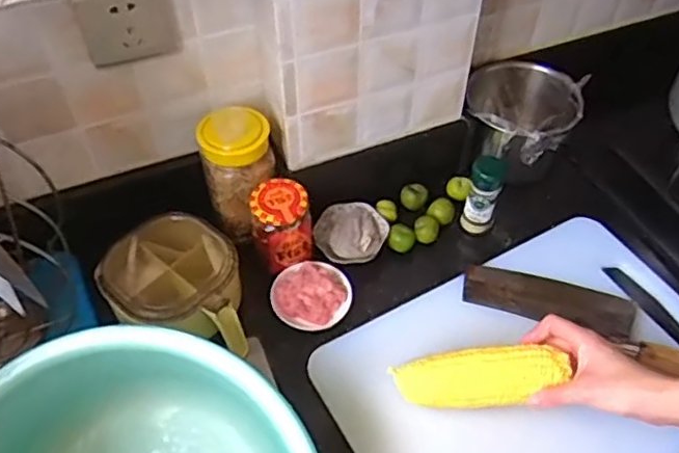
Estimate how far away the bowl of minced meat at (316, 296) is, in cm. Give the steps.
Opposite edges: (269, 296), (352, 296)
Physical size ≈ 9.9 cm
Size in pixels = 352 - 269 = 83 px
Focal length ≈ 640 px
Distance = focal length × physical size / size in pixels = 640 × 9.9 / 83 = 76.3 cm
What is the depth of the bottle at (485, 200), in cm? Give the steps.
Opposite edges: (492, 155), (474, 235)
Physical size ≈ 10.5 cm
Size in pixels = √((492 - 474)² + (235 - 155)²) = 82 px
Distance = focal length × physical size / size in pixels = 640 × 10.5 / 82 = 82.0 cm
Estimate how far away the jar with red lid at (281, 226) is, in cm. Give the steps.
Opposite edges: (273, 178), (284, 270)
Physical size ≈ 11.2 cm
Size in pixels = √((284 - 273)² + (270 - 178)²) = 93 px
Distance = focal length × physical size / size in pixels = 640 × 11.2 / 93 = 77.1 cm
